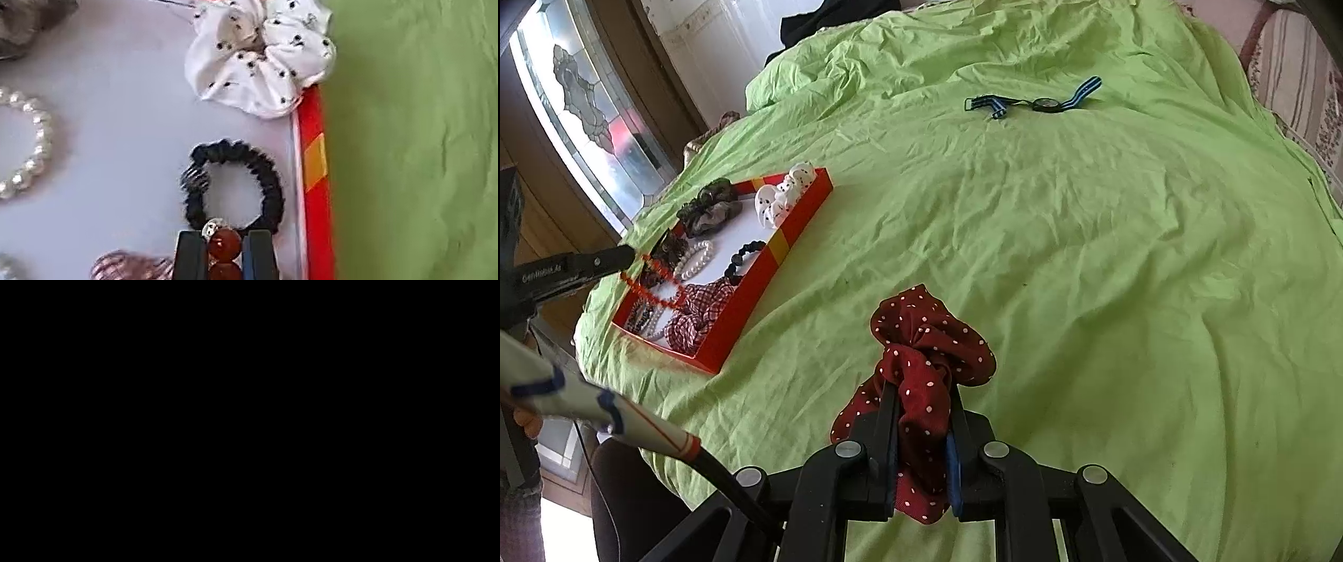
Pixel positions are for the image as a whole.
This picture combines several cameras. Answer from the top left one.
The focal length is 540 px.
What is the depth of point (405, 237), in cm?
27.0
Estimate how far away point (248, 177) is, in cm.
26.8
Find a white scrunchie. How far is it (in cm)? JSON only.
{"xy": [262, 49], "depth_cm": 28.7}
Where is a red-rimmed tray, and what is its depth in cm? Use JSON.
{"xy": [316, 154], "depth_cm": 26.2}
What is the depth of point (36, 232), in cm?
22.3
